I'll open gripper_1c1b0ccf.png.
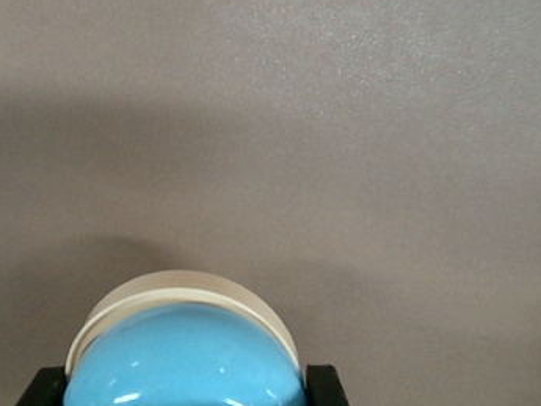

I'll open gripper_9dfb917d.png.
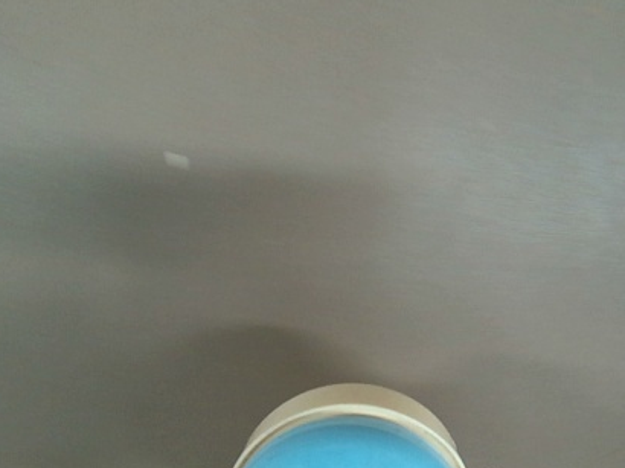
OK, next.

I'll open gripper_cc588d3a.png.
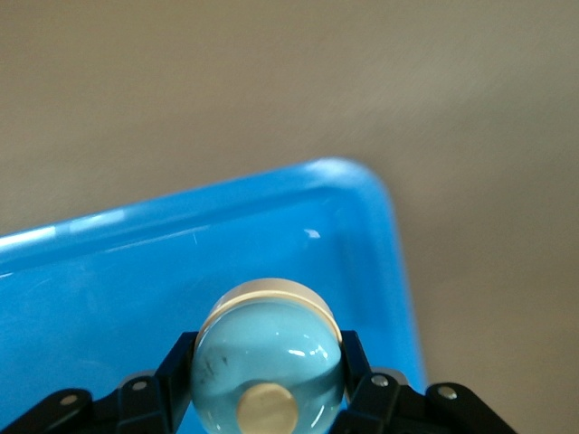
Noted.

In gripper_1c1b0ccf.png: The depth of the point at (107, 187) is 201 mm.
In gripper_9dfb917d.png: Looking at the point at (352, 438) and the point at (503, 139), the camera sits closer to the point at (352, 438).
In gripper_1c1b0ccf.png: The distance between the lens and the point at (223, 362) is 128 mm.
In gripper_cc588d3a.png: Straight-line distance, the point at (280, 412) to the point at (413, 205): 161 mm.
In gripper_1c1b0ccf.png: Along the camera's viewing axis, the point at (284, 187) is 207 mm out.
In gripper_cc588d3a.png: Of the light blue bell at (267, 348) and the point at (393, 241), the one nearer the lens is the light blue bell at (267, 348).
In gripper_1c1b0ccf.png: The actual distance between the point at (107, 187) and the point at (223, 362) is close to 94 mm.
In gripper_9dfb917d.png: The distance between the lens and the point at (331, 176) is 216 mm.
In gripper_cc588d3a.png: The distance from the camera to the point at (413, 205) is 230 mm.
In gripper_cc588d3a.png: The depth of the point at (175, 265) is 222 mm.
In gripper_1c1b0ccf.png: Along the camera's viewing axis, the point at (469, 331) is 224 mm out.
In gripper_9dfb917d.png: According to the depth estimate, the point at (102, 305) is 227 mm from the camera.
